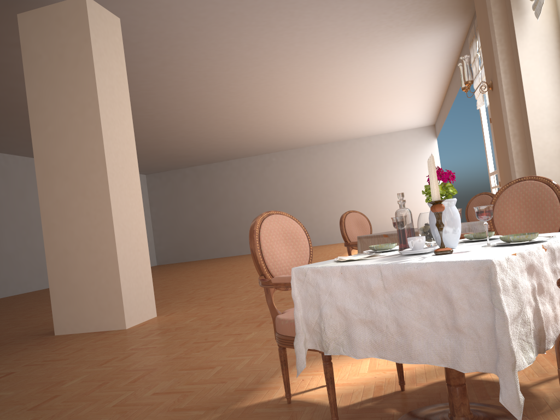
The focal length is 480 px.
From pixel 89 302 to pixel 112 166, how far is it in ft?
4.90

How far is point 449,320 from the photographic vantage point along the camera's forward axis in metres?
1.37

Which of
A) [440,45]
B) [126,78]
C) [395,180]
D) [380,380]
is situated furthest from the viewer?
[395,180]

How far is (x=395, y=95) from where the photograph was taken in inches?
512

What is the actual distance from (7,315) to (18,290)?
6.13 m

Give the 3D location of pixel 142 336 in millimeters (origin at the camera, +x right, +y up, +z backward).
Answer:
(-1297, -1138, -4572)

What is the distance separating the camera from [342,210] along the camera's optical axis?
19.2 m

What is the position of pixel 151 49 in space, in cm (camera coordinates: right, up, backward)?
(-208, 270, -786)

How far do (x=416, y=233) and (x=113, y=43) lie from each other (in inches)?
163

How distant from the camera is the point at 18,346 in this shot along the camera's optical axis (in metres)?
4.91

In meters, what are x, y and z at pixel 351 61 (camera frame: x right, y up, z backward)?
(1.44, 3.11, -9.76)

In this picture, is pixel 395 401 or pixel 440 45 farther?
pixel 440 45

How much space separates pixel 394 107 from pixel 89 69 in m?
10.8

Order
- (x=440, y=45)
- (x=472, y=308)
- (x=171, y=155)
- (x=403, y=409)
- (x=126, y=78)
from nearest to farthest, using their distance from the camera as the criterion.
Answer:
1. (x=472, y=308)
2. (x=403, y=409)
3. (x=126, y=78)
4. (x=440, y=45)
5. (x=171, y=155)

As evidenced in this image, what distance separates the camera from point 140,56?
26.5ft

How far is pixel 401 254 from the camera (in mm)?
1775

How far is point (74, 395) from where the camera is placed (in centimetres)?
293

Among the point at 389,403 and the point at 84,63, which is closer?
the point at 389,403

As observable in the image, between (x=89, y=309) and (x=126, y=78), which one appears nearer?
(x=89, y=309)

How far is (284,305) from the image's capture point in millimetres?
5316

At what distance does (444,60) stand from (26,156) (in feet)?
39.0

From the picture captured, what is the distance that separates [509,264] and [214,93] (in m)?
9.99

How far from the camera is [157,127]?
13035 millimetres
